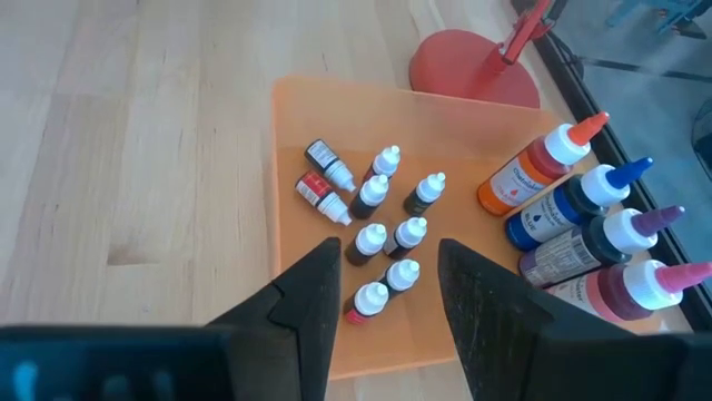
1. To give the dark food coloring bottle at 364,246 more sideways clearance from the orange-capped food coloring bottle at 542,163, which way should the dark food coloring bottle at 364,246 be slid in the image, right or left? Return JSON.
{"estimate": "left"}
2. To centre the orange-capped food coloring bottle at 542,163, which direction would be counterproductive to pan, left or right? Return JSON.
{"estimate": "left"}
